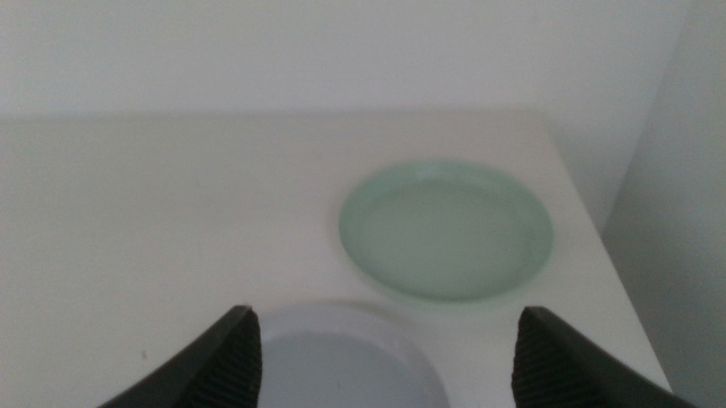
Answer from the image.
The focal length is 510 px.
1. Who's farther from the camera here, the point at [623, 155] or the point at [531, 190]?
the point at [623, 155]
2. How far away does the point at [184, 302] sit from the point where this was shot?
around 41.1 cm
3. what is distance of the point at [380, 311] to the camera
around 40.4 cm
